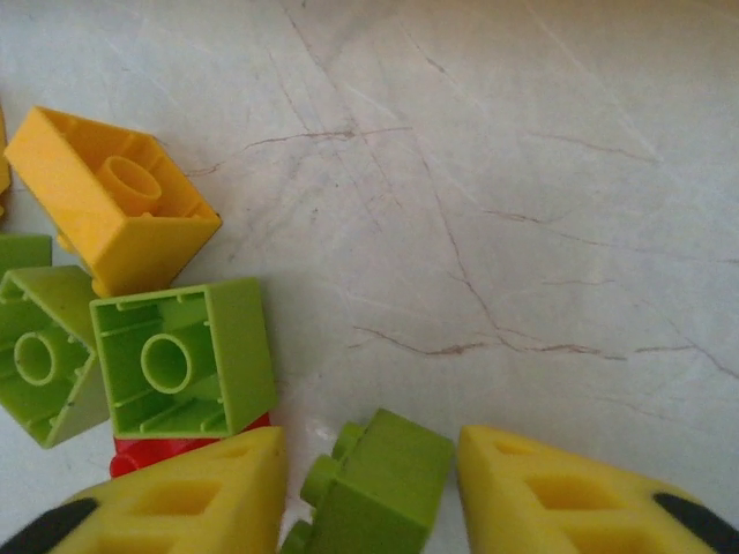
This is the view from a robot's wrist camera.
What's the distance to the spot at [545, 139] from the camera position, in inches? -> 3.6
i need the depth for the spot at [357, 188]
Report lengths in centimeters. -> 10.3
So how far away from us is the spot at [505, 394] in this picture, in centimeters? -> 9.8
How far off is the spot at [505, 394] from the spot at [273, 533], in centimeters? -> 5.4
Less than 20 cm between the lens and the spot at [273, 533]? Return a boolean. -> True
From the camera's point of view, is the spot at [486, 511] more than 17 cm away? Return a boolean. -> False
